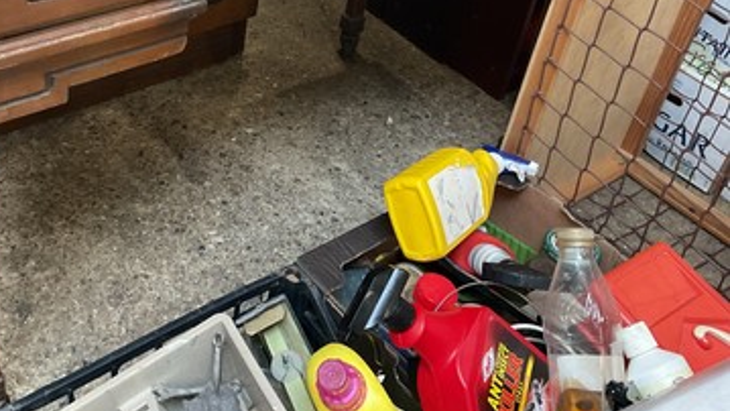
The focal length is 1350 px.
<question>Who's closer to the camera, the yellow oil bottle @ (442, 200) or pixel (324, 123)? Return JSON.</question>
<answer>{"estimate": "yellow oil bottle @ (442, 200)"}</answer>
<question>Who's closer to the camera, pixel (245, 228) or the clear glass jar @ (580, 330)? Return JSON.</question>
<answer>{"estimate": "clear glass jar @ (580, 330)"}</answer>
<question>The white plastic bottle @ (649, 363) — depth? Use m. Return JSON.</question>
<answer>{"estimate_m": 1.71}</answer>
